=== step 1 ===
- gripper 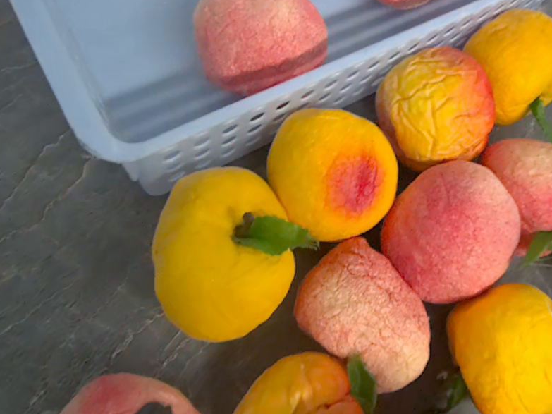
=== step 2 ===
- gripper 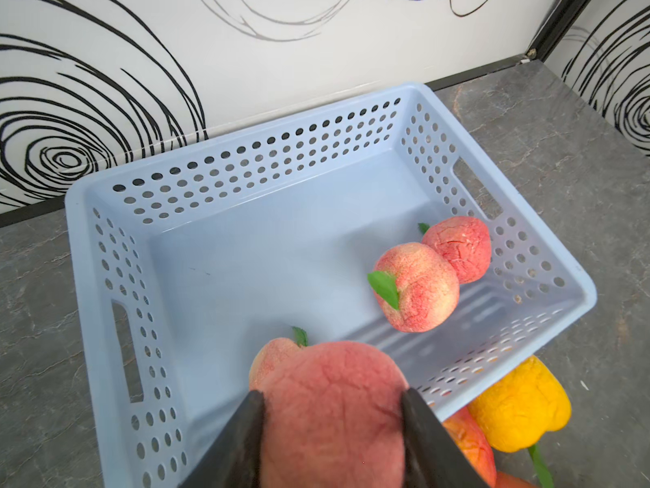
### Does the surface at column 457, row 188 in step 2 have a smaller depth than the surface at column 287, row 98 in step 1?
No.

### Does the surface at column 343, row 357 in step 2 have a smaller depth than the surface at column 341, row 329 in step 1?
Yes.

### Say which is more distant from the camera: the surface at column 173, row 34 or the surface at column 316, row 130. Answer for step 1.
The surface at column 173, row 34.

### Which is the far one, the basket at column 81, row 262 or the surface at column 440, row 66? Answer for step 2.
The surface at column 440, row 66.

